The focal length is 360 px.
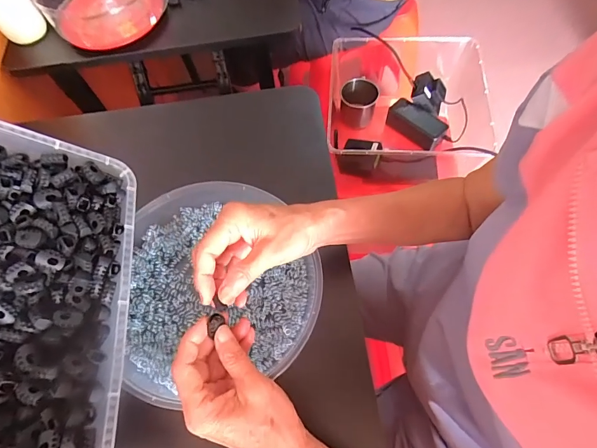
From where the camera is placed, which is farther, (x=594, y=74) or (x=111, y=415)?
(x=111, y=415)

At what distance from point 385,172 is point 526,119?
493 mm

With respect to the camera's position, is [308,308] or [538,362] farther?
[308,308]

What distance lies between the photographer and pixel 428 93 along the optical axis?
78.7cm

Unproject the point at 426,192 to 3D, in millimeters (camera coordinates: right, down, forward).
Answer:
(135, -33, 376)

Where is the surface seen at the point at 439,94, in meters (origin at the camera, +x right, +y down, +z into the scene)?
(0.324, -0.296, 0.823)

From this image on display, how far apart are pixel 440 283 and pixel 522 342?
202mm

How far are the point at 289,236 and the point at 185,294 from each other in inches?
6.68

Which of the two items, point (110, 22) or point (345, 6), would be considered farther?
point (345, 6)

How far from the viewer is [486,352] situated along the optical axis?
0.27m

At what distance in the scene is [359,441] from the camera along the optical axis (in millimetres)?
559

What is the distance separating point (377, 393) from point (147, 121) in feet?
1.88

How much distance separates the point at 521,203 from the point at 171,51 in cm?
56.5

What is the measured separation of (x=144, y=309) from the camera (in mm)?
383

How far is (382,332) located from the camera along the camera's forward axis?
0.63 m

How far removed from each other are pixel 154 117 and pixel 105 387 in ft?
1.26

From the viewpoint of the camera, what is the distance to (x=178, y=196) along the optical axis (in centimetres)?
42.3

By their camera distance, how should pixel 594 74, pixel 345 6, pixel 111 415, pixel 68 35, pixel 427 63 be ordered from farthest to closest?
pixel 427 63
pixel 345 6
pixel 68 35
pixel 111 415
pixel 594 74

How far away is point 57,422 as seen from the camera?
27.8 centimetres

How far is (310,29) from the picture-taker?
923 millimetres

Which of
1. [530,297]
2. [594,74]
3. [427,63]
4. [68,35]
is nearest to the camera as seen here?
[594,74]

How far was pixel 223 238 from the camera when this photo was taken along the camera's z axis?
288 mm

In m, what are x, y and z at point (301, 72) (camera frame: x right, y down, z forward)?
(0.010, -0.550, 1.307)
